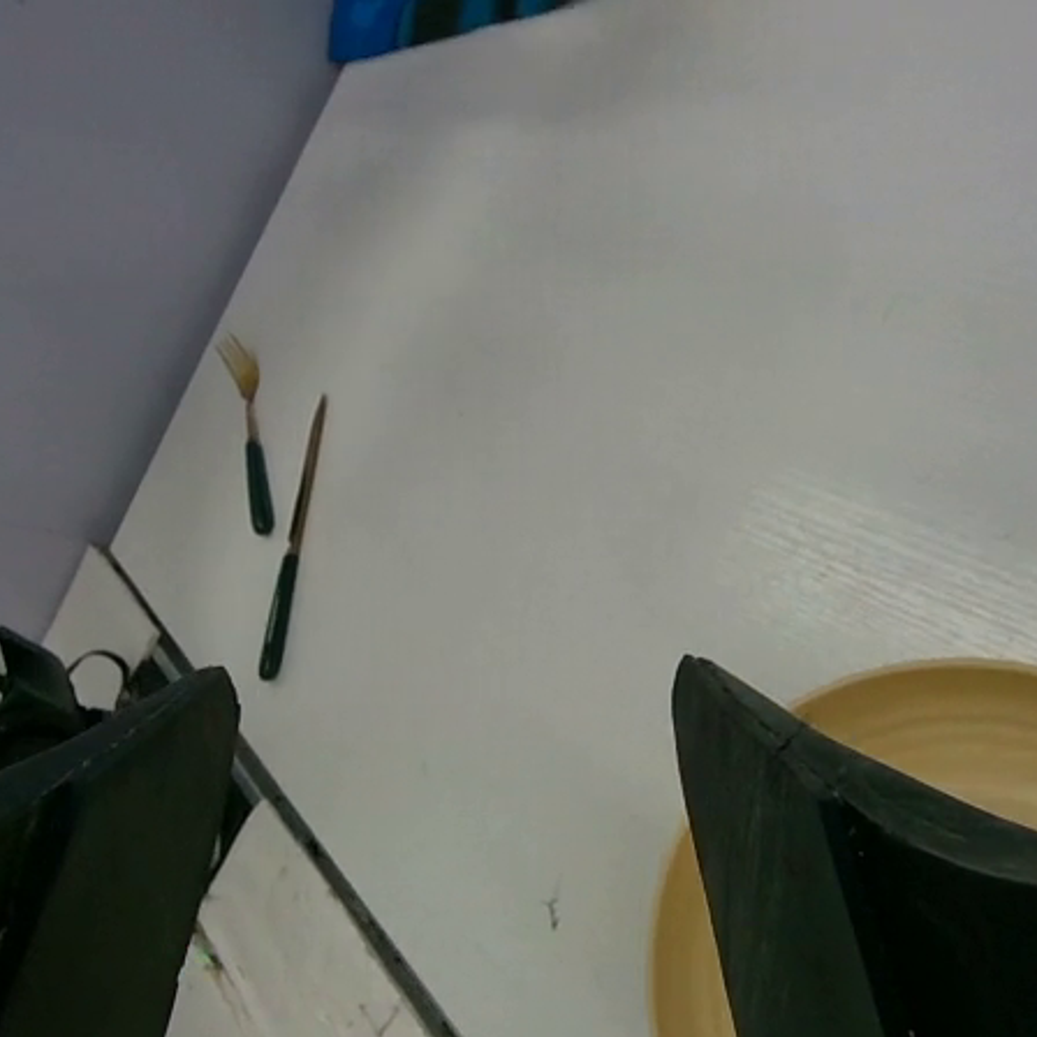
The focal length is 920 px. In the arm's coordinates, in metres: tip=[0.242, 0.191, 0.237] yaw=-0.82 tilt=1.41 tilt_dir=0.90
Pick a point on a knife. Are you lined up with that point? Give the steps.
Knife: at (290, 559)
Spot straight below the gripper: (915, 846)
Gap right in the image ≈ -0.337 m
Gap up in the image ≈ 0.217 m
Image right, in the arm's axes = (cos(yaw), sin(yaw)) = (cos(-0.82), sin(-0.82)) = (0.682, -0.731)
Image up, in the arm's axes = (-sin(yaw), cos(yaw)) = (0.731, 0.682)
Move = gap right × image right + gap up × image up = -0.337 × (0.682, -0.731) + 0.217 × (0.731, 0.682) = (-0.071, 0.394) m
New position = tip + move = (0.242, 0.191) + (-0.071, 0.394) = (0.171, 0.585) m
Length of the move = √((-0.071)² + 0.394²) = 0.400 m
Lined up (within 0.02 m)? 0.400 ≥ 0.02, so no
